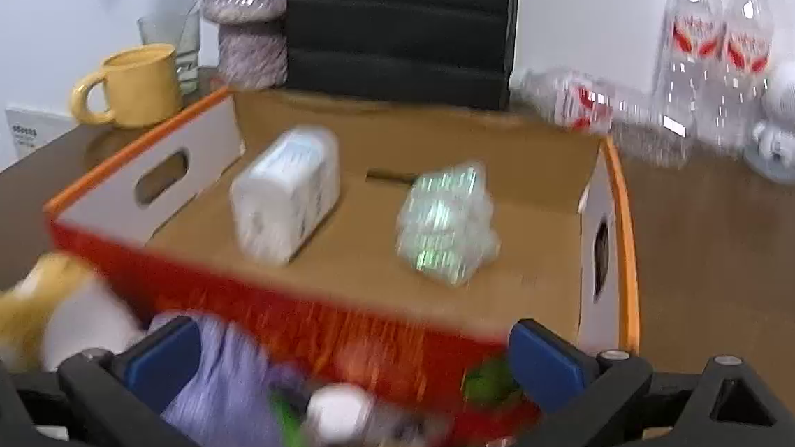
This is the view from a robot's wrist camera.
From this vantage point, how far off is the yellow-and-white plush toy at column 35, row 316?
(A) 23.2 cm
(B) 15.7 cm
A
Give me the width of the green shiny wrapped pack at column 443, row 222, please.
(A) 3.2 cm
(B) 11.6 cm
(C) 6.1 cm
C
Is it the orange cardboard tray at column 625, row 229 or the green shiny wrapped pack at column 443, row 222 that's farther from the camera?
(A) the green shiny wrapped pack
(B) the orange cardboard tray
A
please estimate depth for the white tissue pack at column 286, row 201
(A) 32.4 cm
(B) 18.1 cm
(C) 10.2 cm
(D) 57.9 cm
A
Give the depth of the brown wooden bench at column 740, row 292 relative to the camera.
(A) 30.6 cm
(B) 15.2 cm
A
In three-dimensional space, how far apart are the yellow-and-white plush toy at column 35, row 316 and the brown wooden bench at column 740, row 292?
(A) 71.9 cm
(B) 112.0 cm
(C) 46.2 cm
C
